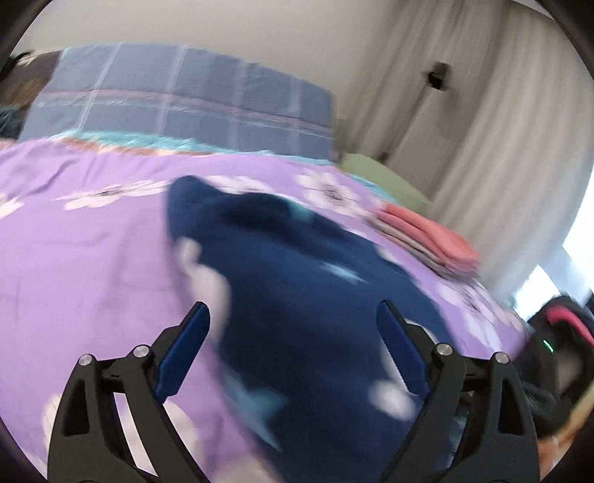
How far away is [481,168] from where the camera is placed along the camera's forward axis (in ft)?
2.68

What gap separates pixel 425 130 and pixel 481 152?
0.34m

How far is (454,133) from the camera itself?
2.888ft

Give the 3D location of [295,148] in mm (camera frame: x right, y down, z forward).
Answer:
(2, -431, 1011)

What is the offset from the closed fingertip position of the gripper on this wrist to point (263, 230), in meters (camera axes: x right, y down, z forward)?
(-0.026, -0.043, 0.056)

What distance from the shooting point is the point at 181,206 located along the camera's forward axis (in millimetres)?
190

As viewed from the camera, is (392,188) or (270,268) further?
(392,188)

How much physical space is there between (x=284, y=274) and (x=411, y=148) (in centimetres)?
126.3

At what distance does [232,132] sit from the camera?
32.56 inches

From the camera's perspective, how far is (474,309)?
1.157 ft

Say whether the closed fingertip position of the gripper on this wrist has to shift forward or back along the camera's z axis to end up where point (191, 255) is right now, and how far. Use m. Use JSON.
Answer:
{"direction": "forward", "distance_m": 0.032}

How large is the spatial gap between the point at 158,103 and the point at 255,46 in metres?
0.64

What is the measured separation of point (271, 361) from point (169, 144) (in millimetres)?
756

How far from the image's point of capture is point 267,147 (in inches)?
36.67

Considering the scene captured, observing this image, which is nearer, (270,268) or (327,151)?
(270,268)

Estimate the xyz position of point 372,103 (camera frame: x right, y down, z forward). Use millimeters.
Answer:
(507, -897, 1237)

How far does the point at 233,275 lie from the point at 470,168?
4.050ft

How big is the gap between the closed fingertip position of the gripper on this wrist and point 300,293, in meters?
0.02

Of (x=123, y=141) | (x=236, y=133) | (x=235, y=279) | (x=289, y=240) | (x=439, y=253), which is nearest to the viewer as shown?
(x=235, y=279)

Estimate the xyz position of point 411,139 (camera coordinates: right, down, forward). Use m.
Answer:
(0.657, -0.575, 1.079)

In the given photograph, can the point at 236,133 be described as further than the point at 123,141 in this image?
Yes

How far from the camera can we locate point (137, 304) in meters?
0.16

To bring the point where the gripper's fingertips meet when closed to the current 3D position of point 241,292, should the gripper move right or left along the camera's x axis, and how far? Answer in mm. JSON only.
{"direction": "left", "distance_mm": 33}

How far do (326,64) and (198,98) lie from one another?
2.931 ft

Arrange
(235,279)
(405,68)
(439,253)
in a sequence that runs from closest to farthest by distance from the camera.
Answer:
1. (235,279)
2. (439,253)
3. (405,68)

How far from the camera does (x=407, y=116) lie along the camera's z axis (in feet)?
3.54

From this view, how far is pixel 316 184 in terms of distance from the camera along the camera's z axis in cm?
68.2
